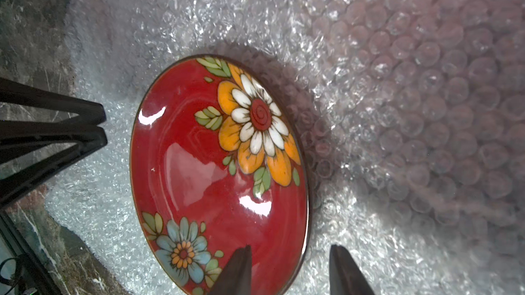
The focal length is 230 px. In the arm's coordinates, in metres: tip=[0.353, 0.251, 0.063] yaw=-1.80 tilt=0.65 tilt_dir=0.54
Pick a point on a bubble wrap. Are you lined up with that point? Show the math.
Bubble wrap: at (436, 50)
Where the gripper would land if it went straight down: (325, 218)
Offset right in the picture ≈ 0.053 m
Offset up in the picture ≈ 0.083 m
Picture right, in the arm's axes = (cos(yaw), sin(yaw)) = (cos(-1.80), sin(-1.80)) = (-0.227, -0.974)
Picture up, in the arm's axes = (-sin(yaw), cos(yaw)) = (0.974, -0.227)
Move = offset right * picture right + offset up * picture up = 0.053 * (-0.227, -0.974) + 0.083 * (0.974, -0.227) = (0.069, -0.070) m
Target = tip + move = (0.353, 0.251) + (0.069, -0.070) = (0.422, 0.181) m
Length of the move = sqrt(0.069^2 + (-0.070)^2) = 0.098 m
Lined up (within 0.02 m)? 0.098 >= 0.02, so no
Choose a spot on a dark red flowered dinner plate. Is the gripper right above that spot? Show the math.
Dark red flowered dinner plate: at (219, 186)
Where the gripper would land if it went straight down: (325, 218)
Offset right in the picture ≈ -0.074 m
Offset up in the picture ≈ 0.010 m
Picture right, in the arm's axes = (cos(yaw), sin(yaw)) = (cos(-1.80), sin(-1.80)) = (-0.227, -0.974)
Picture up, in the arm's axes = (-sin(yaw), cos(yaw)) = (0.974, -0.227)
Move = offset right * picture right + offset up * picture up = -0.074 * (-0.227, -0.974) + 0.010 * (0.974, -0.227) = (0.027, 0.070) m
Target = tip + move = (0.353, 0.251) + (0.027, 0.070) = (0.380, 0.321) m
Length of the move = sqrt(0.027^2 + 0.070^2) = 0.075 m
Lined up (within 0.02 m)? 0.075 >= 0.02, so no
